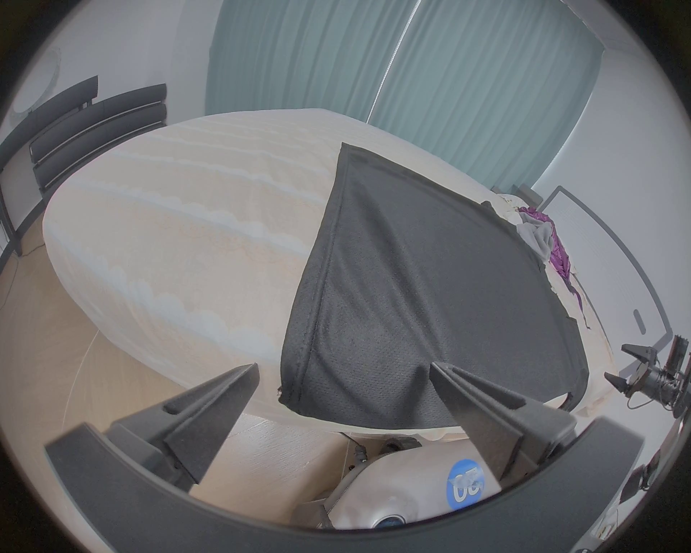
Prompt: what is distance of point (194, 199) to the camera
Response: 12.9 cm

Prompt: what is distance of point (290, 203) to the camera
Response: 16.7 cm

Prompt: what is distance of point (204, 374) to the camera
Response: 10.0 cm

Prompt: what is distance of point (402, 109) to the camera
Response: 111.1 cm

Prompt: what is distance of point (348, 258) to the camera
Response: 14.1 cm

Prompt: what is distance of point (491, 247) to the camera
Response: 28.1 cm

